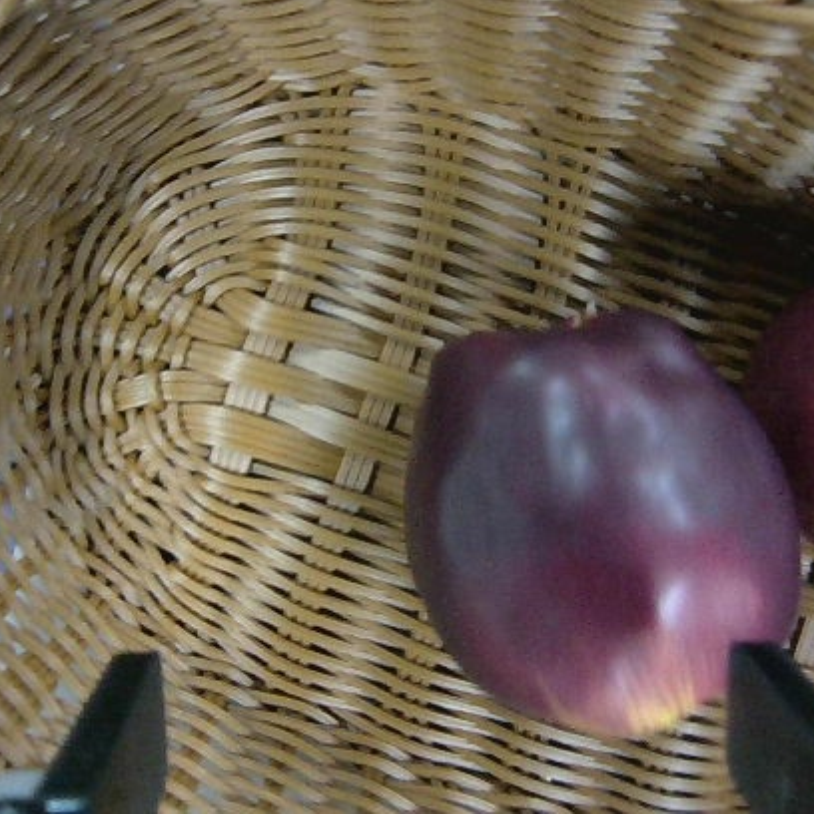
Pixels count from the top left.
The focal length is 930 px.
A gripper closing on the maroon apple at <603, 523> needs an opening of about 0.076 m.
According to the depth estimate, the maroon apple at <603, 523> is 0.173 m from the camera.
